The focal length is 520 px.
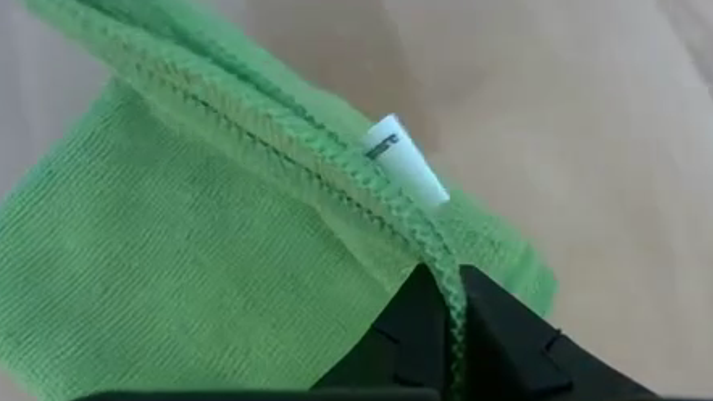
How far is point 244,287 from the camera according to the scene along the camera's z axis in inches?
6.64

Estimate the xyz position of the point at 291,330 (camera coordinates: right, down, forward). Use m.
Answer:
(-0.020, 0.040, 0.163)

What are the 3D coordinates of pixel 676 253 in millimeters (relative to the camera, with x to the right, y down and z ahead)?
(101, 17, 156)

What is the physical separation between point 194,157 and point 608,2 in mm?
156

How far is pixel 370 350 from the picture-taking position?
68mm

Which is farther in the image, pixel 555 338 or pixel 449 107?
pixel 449 107

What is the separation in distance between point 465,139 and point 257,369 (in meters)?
0.100

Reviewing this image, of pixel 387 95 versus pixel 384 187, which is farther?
pixel 387 95

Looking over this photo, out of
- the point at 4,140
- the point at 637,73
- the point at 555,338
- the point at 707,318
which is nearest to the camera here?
the point at 555,338

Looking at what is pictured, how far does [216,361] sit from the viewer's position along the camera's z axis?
16.6cm

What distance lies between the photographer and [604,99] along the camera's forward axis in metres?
0.173

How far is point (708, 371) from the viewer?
146 mm

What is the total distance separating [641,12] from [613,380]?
0.167 meters

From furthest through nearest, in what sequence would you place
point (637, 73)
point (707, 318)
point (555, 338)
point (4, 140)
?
point (4, 140)
point (637, 73)
point (707, 318)
point (555, 338)

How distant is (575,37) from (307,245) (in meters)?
0.119

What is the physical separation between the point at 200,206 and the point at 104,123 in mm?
44

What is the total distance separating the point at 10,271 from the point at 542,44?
0.196m

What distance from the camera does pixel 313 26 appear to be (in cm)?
19.6

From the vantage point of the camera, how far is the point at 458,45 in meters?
0.186

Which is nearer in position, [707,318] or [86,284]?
[707,318]

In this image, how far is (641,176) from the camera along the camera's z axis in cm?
16.4

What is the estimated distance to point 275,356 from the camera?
16.3 cm

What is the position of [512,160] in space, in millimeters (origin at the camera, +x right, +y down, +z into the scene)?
(52, -14, 172)
